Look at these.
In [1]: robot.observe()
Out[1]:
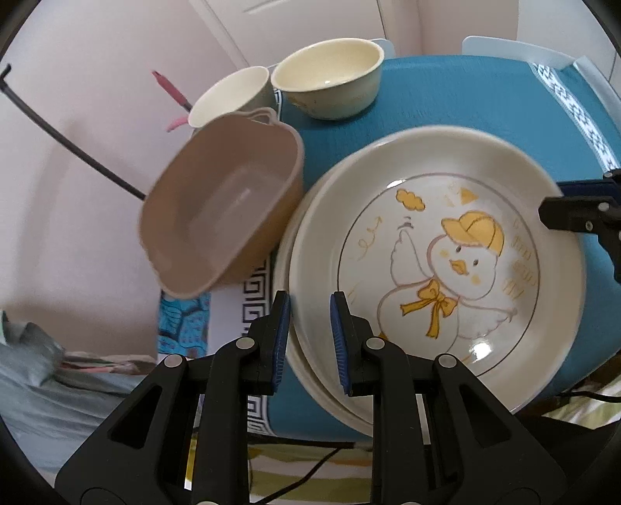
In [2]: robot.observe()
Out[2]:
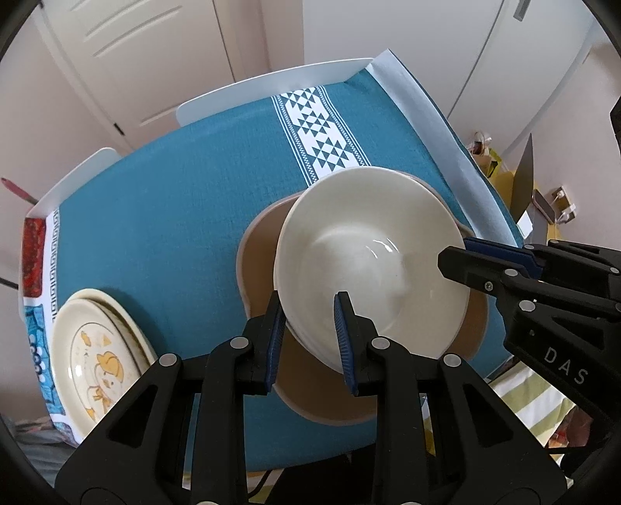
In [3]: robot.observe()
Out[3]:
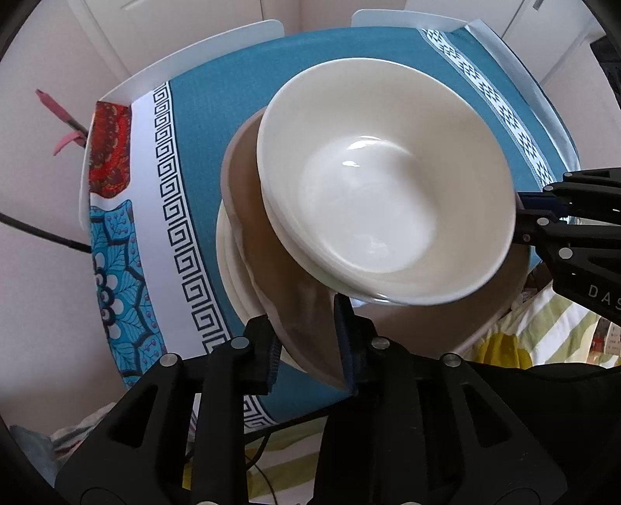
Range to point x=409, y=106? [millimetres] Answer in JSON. {"estimate_mm": 115}
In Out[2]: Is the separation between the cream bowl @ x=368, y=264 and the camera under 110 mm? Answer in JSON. {"estimate": false}
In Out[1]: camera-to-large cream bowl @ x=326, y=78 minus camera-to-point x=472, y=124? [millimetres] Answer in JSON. {"estimate_mm": 65}
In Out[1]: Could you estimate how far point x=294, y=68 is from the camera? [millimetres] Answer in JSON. {"estimate_mm": 243}
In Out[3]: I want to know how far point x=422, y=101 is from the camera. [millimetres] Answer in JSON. {"estimate_mm": 109}
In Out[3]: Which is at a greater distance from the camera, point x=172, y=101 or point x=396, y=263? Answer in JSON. {"estimate": "point x=172, y=101"}
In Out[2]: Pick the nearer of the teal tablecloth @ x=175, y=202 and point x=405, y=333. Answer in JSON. {"estimate": "point x=405, y=333"}
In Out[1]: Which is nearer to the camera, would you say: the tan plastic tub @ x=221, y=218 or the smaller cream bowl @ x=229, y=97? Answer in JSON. {"estimate": "tan plastic tub"}
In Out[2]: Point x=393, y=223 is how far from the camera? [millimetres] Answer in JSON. {"estimate_mm": 145}
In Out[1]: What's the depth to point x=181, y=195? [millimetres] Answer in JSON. {"estimate_mm": 239}
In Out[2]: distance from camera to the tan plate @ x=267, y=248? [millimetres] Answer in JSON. {"estimate_mm": 152}
